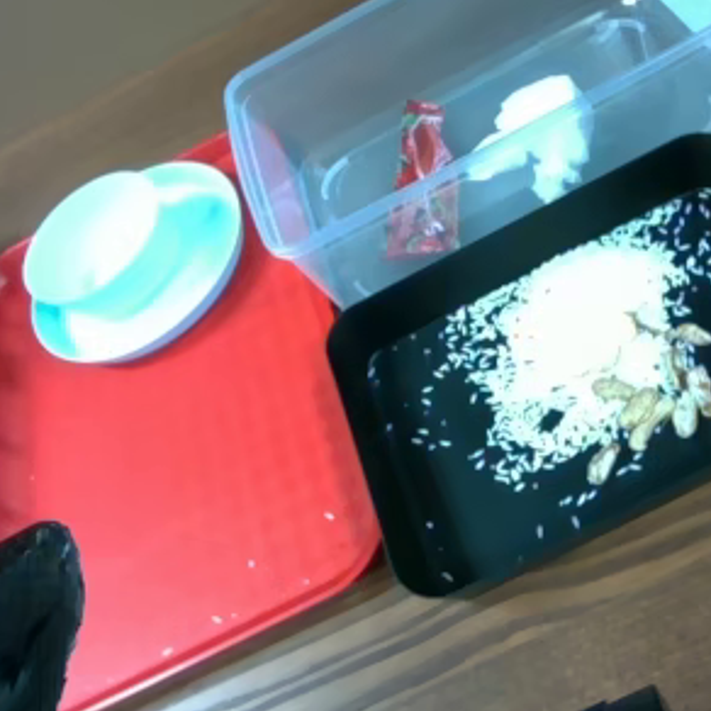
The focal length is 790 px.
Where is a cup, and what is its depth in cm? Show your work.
Location: (105, 247)
Endpoints: (50, 305), (160, 195)
Size in pixels = √((160 − 50)² + (305 − 195)²) = 156 px
Actual size ≈ 10.8 cm
Distance from the camera = focal length × actual size / size in pixels = 790 × 10.8 / 156 = 54.7 cm
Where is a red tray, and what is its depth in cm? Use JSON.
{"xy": [181, 454], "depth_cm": 50.8}
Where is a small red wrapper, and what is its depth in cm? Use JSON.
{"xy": [424, 222], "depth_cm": 45.9}
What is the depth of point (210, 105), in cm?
71.4
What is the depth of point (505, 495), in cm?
42.3
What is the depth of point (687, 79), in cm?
45.2
